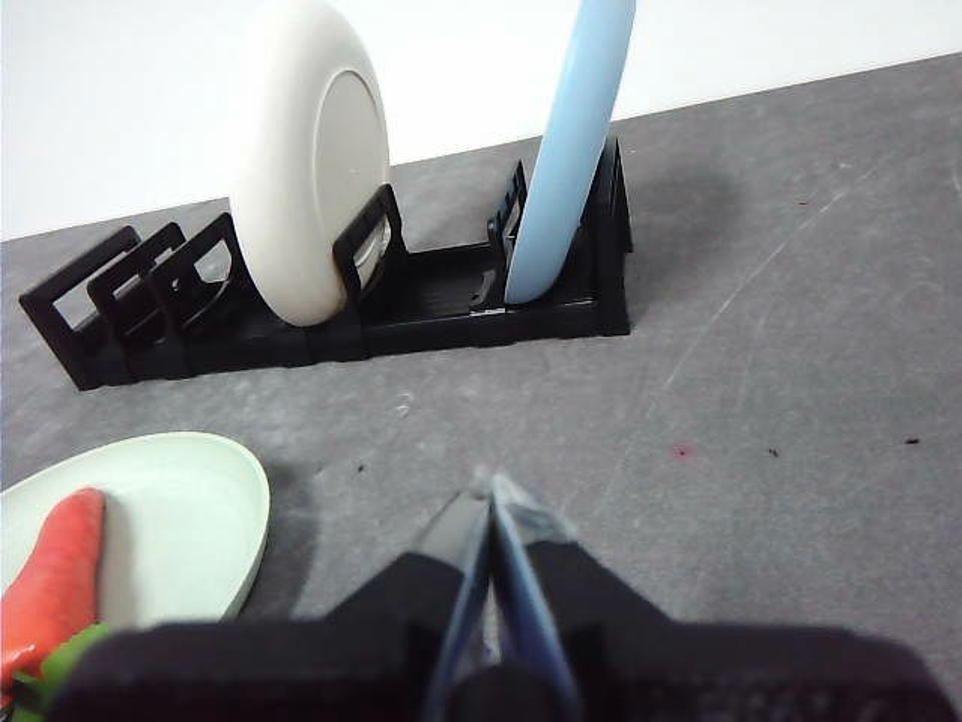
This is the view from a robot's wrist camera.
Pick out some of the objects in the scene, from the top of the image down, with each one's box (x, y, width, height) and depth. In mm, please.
light blue plate: [505, 0, 131, 304]; 303 mm
white plate: [225, 0, 164, 326]; 367 mm
black dish rack: [20, 137, 613, 253]; 483 mm
white plate: [0, 432, 269, 197]; 340 mm
red toy carrot: [0, 487, 104, 206]; 269 mm

